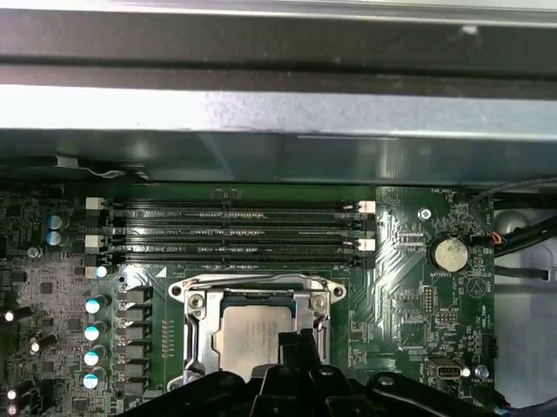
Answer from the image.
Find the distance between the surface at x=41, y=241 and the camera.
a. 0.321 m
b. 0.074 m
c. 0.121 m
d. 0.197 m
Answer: d
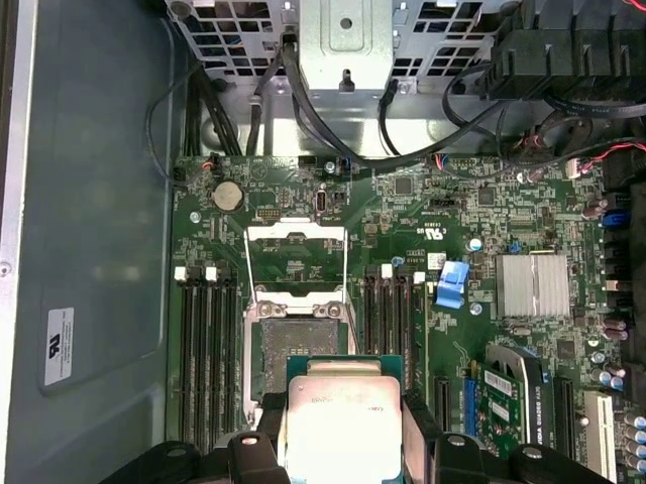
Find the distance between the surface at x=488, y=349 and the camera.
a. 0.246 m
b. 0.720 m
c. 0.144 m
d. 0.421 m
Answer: a
